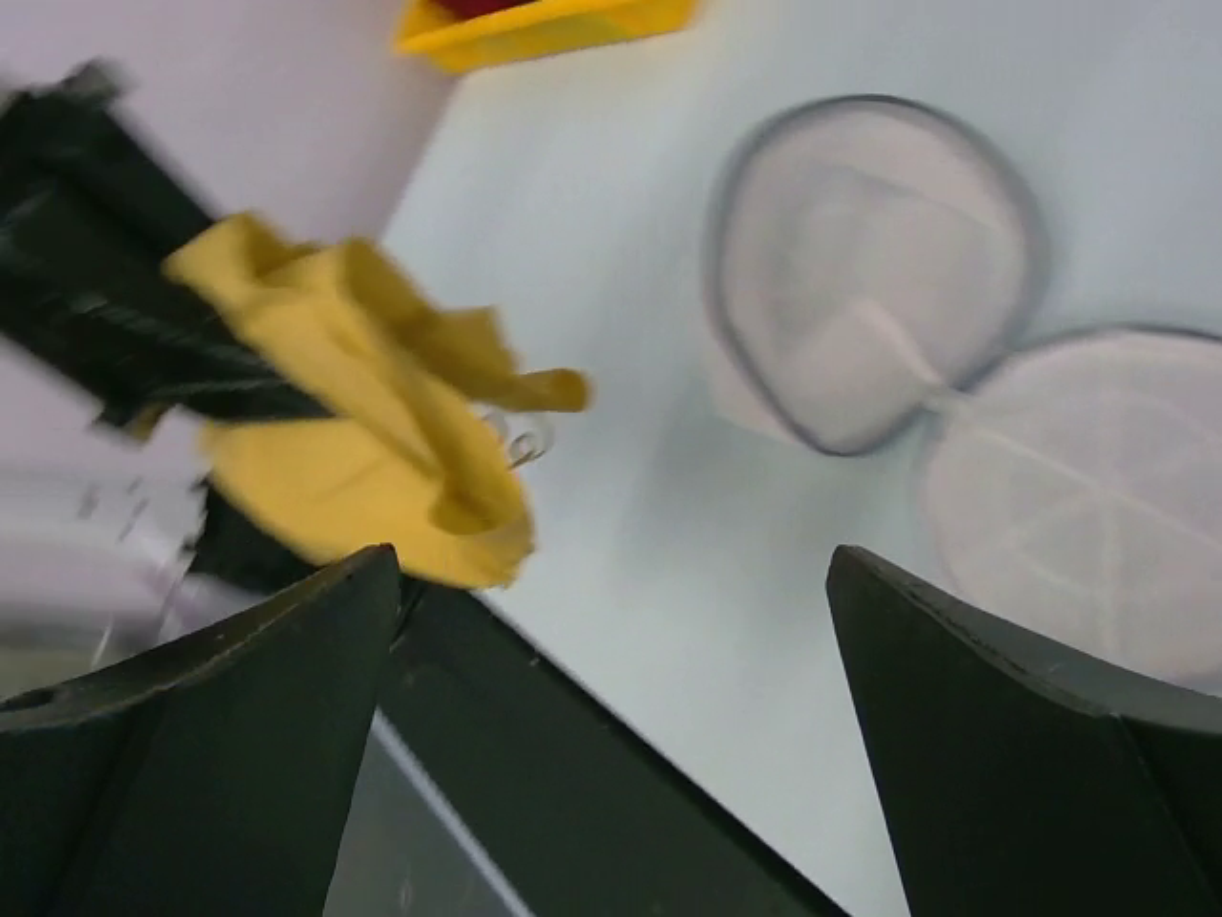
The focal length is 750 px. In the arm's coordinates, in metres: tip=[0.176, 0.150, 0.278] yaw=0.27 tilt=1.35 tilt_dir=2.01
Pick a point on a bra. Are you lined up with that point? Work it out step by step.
Bra: at (354, 411)
Spot straight below the gripper: (943, 664)
Error right in the picture ≈ -0.084 m
Error up in the picture ≈ 0.050 m
Picture right, in the arm's axes = (cos(yaw), sin(yaw)) = (cos(0.27), sin(0.27)) = (0.964, 0.267)
Picture up, in the arm's axes = (-sin(yaw), cos(yaw)) = (-0.267, 0.964)
Move = error right * picture right + error up * picture up = -0.084 * (0.964, 0.267) + 0.050 * (-0.267, 0.964) = (-0.094, 0.026) m
Goal = tip + move = (0.176, 0.150) + (-0.094, 0.026) = (0.082, 0.176) m
Length of the move = sqrt((-0.094)^2 + 0.026^2) = 0.098 m
Lined up (within 0.02 m)? 0.098 >= 0.02, so no
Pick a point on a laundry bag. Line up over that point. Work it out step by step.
Laundry bag: at (879, 268)
Spot straight below the gripper: (943, 664)
Error right in the picture ≈ 0.010 m (measured in the arm's xy plane; from this camera angle, the point appears left of the landing spot)
Error up in the picture ≈ 0.193 m
Picture right, in the arm's axes = (cos(yaw), sin(yaw)) = (cos(0.27), sin(0.27)) = (0.964, 0.267)
Picture up, in the arm's axes = (-sin(yaw), cos(yaw)) = (-0.267, 0.964)
Move = error right * picture right + error up * picture up = 0.010 * (0.964, 0.267) + 0.193 * (-0.267, 0.964) = (-0.042, 0.189) m
Goal = tip + move = (0.176, 0.150) + (-0.042, 0.189) = (0.134, 0.339) m
Length of the move = sqrt((-0.042)^2 + 0.189^2) = 0.194 m
Lined up to begin with (within 0.02 m)? 0.194 >= 0.02, so no
